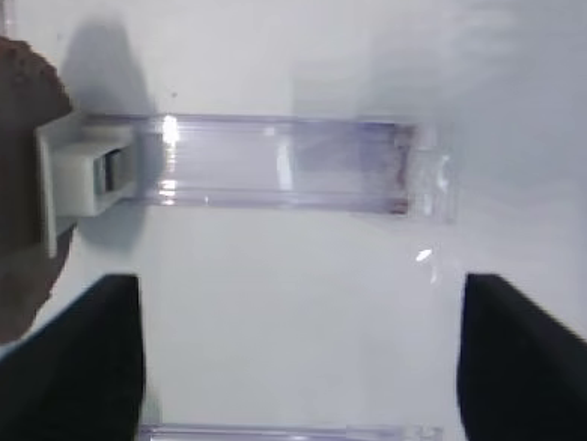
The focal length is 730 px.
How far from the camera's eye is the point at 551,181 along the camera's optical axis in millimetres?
265

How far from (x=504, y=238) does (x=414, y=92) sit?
0.211 ft

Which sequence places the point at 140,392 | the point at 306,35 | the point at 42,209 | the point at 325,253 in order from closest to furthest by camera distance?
the point at 140,392
the point at 42,209
the point at 306,35
the point at 325,253

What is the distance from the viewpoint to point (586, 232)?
270mm

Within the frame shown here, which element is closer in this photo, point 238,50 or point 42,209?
point 42,209

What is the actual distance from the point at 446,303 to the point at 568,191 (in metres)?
0.061

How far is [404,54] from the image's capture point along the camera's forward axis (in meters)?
0.256

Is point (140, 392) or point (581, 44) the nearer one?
point (140, 392)

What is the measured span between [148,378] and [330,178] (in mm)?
111

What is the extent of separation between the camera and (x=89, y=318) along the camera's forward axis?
0.101m

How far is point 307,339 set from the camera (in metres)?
0.292

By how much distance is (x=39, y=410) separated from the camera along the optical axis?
81 millimetres

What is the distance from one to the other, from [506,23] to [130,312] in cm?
18.8

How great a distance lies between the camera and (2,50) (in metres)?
0.210

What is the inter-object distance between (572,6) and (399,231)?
99 mm

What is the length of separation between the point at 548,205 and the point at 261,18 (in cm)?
12.4

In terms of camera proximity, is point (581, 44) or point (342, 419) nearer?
point (581, 44)

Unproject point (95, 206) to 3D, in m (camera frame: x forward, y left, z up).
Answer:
(0.239, 0.064, 0.005)

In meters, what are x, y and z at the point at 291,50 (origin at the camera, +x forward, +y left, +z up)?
(0.259, 0.001, 0.061)

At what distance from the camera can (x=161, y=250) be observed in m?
0.286

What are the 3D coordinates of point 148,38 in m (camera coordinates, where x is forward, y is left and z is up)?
(0.263, 0.053, 0.066)

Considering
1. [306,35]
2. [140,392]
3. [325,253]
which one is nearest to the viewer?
[140,392]

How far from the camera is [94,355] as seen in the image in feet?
0.322
